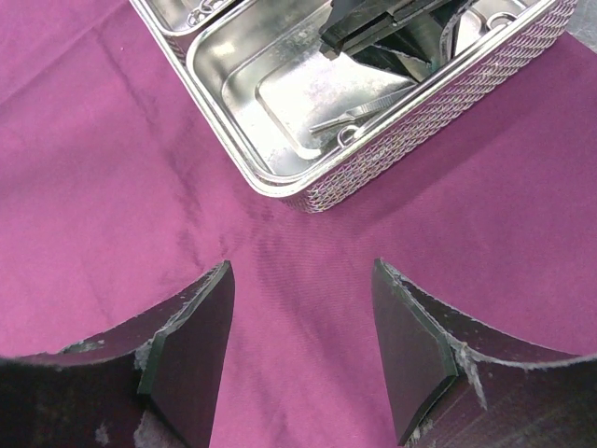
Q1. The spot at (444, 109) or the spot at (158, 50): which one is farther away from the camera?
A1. the spot at (158, 50)

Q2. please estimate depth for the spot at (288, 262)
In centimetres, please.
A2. 29.2 cm

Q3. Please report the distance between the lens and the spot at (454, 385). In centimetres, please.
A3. 6.7 cm

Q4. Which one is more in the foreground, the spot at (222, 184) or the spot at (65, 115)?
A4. the spot at (222, 184)

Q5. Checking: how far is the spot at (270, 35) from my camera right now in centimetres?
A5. 35.2 cm

